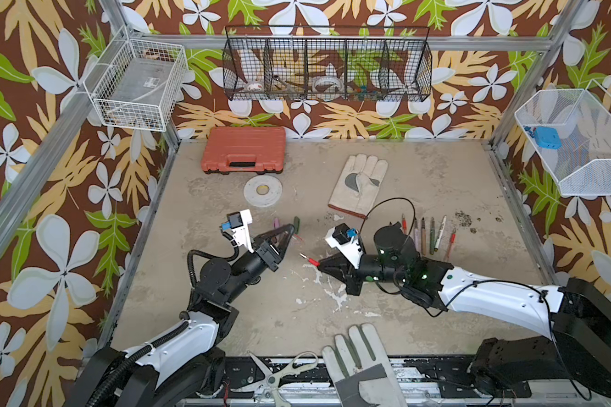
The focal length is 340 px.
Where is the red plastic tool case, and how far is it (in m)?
(260, 150), 1.161 m
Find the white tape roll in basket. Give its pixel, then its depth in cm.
(330, 85), 109.2 cm
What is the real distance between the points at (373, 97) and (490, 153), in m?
0.57
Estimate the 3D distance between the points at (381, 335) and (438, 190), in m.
0.50
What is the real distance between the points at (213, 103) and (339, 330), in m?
0.81
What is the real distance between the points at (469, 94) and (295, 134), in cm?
61.0
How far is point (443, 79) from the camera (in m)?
1.07
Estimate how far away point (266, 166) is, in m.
1.10
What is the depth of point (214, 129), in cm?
119.8
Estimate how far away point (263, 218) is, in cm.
102.8
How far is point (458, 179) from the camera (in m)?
1.13
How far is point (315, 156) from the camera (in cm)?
118.6
